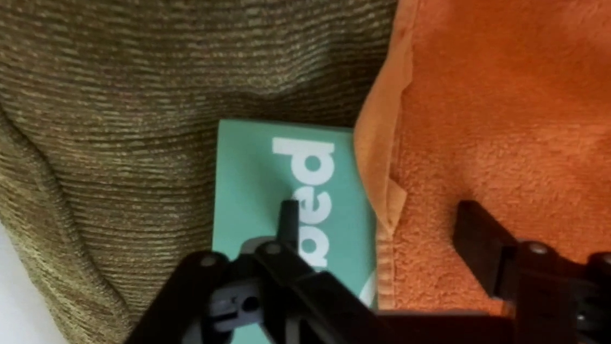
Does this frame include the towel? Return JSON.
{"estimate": true}
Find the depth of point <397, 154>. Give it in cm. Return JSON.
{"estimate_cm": 16.3}
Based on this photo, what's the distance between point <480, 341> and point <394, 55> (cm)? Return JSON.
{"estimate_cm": 11.1}
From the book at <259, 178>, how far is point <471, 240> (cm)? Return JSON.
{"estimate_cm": 8.5}
